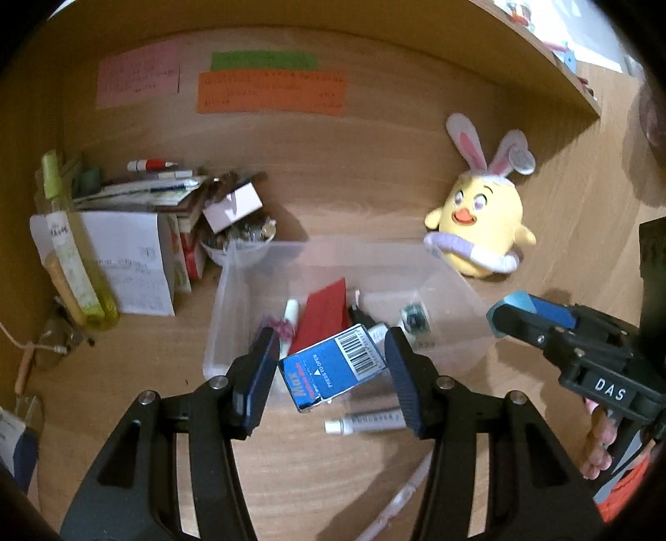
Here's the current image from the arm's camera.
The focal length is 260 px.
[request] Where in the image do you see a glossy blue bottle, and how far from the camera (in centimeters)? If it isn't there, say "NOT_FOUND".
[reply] NOT_FOUND
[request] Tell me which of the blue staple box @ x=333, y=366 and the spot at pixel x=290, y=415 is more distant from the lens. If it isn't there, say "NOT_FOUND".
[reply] spot at pixel x=290, y=415
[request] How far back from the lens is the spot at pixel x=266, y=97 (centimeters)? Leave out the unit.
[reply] 28.1
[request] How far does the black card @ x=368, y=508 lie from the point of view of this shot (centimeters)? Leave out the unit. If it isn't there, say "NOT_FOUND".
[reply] NOT_FOUND
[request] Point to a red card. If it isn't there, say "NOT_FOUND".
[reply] x=325, y=316
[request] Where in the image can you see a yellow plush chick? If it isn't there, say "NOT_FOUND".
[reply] x=483, y=225
